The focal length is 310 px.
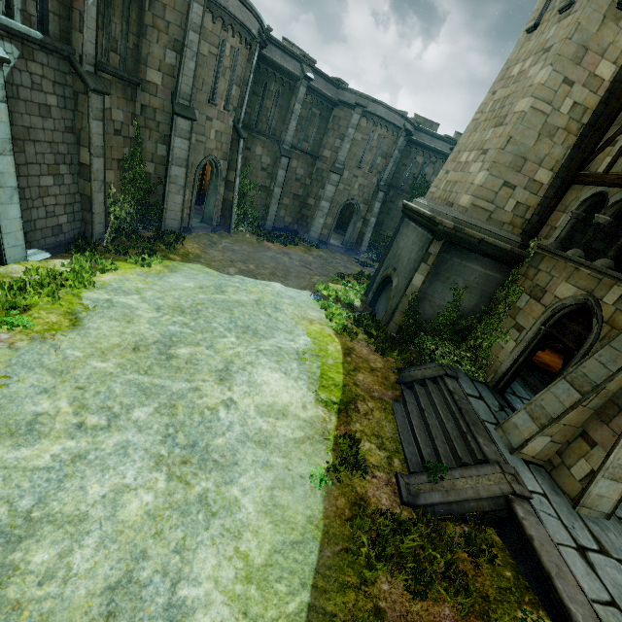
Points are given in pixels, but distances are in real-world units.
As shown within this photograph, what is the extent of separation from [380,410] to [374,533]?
3.38 metres

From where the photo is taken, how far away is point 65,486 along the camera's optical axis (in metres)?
4.66

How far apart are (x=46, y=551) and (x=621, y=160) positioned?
1419cm

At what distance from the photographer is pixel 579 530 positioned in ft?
19.5

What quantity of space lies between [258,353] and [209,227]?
39.1 ft

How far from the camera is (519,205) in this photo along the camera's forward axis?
10.0 metres

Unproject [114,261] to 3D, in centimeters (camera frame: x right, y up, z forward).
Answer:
(-671, 167, 1061)

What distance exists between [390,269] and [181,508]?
38.2 feet

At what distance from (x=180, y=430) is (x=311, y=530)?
10.0ft

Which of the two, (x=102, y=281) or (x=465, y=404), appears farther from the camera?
(x=102, y=281)

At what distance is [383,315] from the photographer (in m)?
13.8

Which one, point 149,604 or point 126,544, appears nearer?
point 149,604

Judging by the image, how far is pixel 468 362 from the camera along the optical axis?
35.1ft

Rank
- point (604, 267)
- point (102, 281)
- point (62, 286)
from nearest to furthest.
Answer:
point (604, 267) → point (62, 286) → point (102, 281)

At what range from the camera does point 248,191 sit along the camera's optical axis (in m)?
20.6

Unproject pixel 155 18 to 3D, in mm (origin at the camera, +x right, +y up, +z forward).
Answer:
(-5960, 11159, 11883)

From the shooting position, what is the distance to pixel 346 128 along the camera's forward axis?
863 inches

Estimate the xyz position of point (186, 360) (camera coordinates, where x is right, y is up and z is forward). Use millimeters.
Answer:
(-3009, -1182, 7492)

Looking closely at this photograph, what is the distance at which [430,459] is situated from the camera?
741 cm

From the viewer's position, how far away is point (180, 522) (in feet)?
15.8

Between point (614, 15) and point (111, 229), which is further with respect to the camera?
point (111, 229)

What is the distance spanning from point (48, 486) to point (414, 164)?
27.8m

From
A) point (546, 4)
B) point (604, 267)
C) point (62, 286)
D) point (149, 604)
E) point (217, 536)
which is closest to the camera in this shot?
point (149, 604)
